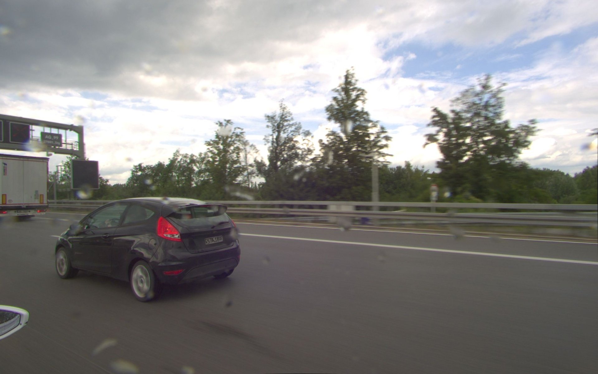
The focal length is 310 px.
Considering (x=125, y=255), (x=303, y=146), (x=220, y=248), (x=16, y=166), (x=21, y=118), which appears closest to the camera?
(x=220, y=248)

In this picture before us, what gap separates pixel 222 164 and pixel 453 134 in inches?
1043

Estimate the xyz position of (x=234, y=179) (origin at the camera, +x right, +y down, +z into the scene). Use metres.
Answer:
(-8.50, -1.61, 40.36)

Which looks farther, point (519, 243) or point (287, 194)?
point (287, 194)

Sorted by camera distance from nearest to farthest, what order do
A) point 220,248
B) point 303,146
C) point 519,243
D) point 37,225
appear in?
1. point 220,248
2. point 519,243
3. point 37,225
4. point 303,146

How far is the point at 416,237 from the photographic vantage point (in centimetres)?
1087

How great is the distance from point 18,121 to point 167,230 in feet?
117

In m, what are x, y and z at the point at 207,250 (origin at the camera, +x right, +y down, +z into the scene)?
(-1.12, 0.67, 3.74)

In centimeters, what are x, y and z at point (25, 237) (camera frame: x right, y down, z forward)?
(-1033, 160, 1152)

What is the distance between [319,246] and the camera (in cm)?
907

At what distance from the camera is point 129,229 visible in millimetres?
4877

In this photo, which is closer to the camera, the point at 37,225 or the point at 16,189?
the point at 37,225

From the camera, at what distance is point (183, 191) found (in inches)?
1642

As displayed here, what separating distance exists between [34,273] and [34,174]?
17.2 metres

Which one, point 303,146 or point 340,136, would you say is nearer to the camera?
point 340,136

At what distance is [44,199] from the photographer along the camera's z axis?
19273 millimetres

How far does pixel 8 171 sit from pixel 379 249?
2153 centimetres

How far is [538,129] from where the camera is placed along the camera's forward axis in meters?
26.6

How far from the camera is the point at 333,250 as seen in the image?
852 centimetres

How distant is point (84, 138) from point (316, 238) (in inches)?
1330

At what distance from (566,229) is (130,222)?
15623 millimetres

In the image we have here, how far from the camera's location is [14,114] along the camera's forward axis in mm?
28597

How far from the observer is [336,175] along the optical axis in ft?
106
